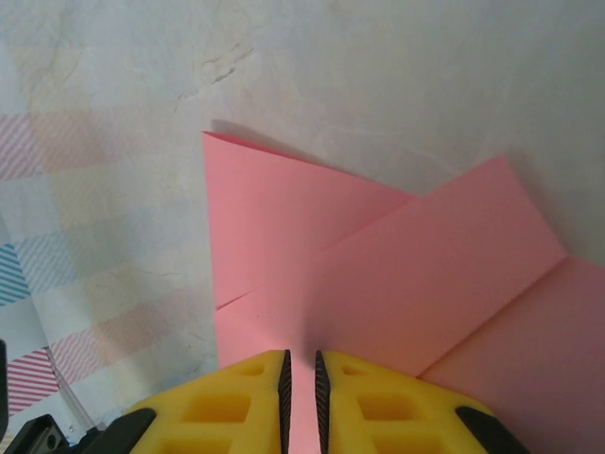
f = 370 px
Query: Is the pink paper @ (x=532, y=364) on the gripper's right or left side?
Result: Should be right.
